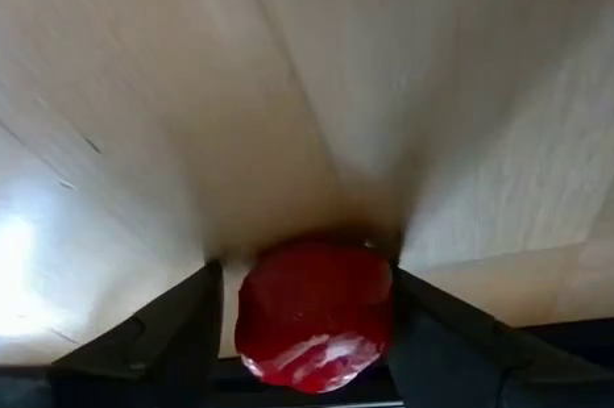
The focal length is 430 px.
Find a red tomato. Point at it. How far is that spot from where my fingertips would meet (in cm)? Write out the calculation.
Where the fingertips would meet: pixel (305, 280), depth ≈ 11.0 cm
Red tomato: pixel (312, 327), depth ≈ 8.5 cm
Forward = object depth - fingertip depth = 8.5 - 11.0 = -2.5 cm
Right of the fingertips ≈ -0.1 cm
Down from the fingertips ≈ 0.5 cm
Straight-line distance = √(forward² + right² + down²) = √((-2.5)² + (-0.1)² + 0.5²) = 2.6 cm
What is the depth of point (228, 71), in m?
0.058
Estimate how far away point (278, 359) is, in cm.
8.9
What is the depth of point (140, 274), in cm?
10.8
